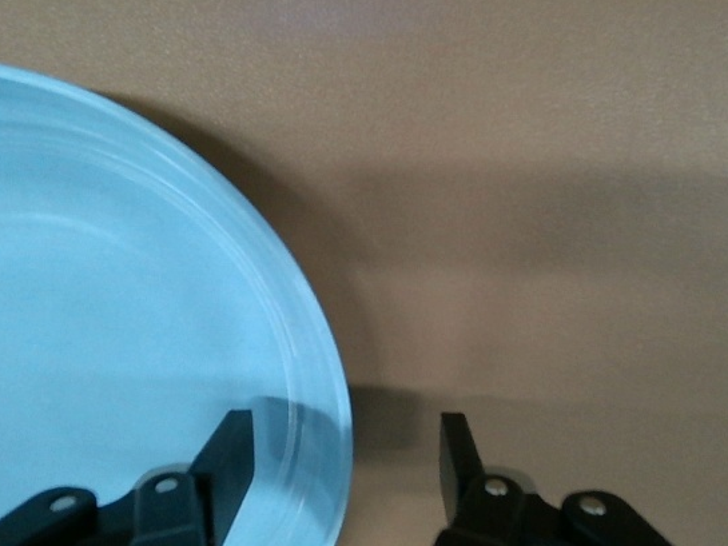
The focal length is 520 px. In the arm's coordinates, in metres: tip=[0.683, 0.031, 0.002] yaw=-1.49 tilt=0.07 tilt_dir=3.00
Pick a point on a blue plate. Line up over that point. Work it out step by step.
Blue plate: pixel (132, 307)
Where the gripper would land: (350, 438)
Gap right in the image ≈ -0.063 m
Gap up in the image ≈ 0.044 m
Image right, in the arm's axes = (cos(yaw), sin(yaw)) = (cos(-1.49), sin(-1.49)) = (0.081, -0.997)
Image up, in the arm's axes = (-sin(yaw), cos(yaw)) = (0.997, 0.081)
Move = gap right * image right + gap up * image up = -0.063 * (0.081, -0.997) + 0.044 * (0.997, 0.081) = (0.039, 0.066) m
New position = tip + move = (0.683, 0.031) + (0.039, 0.066) = (0.722, 0.097) m
Distance to move = sqrt(0.039^2 + 0.066^2) = 0.077 m
Already lined up (within 0.02 m)? 0.077 >= 0.02, so no
